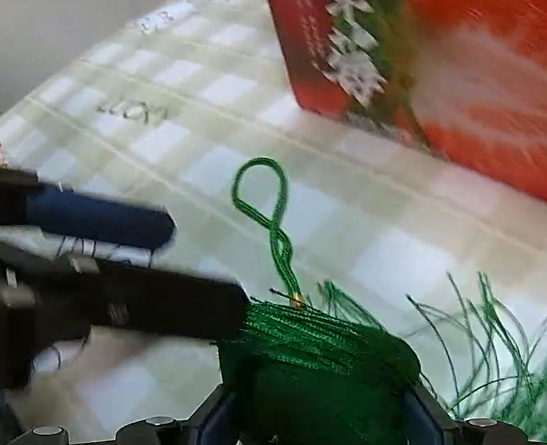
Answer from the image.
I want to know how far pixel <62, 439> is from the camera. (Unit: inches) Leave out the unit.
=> 3.2
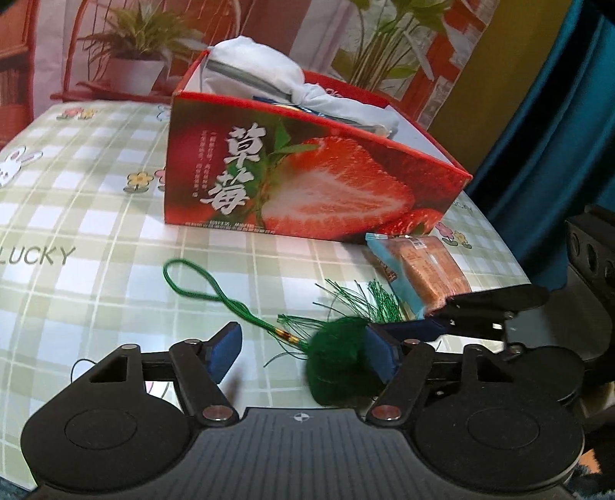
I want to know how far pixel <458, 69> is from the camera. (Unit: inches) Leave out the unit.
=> 19.4
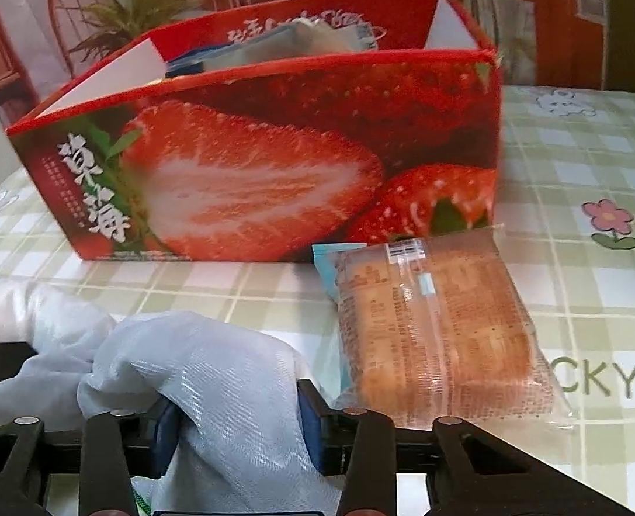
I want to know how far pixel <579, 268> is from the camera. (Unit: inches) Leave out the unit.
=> 9.5
